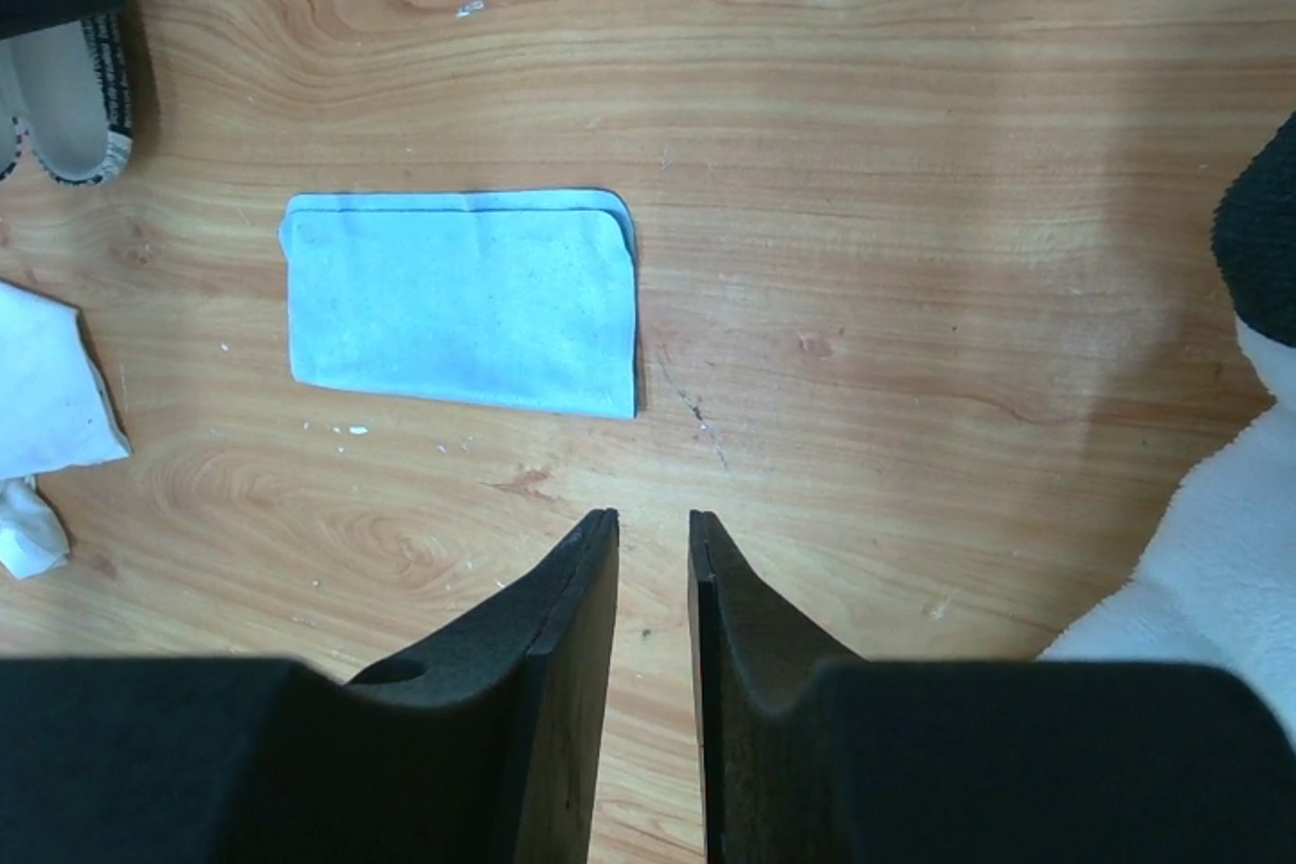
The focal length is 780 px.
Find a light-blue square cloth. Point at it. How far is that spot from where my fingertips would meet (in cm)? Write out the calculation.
Where the fingertips would meet: pixel (650, 529), depth ≈ 14.9 cm
Light-blue square cloth: pixel (463, 288), depth ≈ 25.4 cm
Forward = object depth - fingertip depth = 25.4 - 14.9 = 10.5 cm
Right of the fingertips ≈ -6.6 cm
Down from the fingertips ≈ -6.5 cm
Straight-line distance = √(forward² + right² + down²) = √(10.5² + (-6.6)² + (-6.5)²) = 14.0 cm
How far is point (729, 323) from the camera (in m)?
0.23
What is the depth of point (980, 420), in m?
0.21
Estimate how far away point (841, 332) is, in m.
0.21
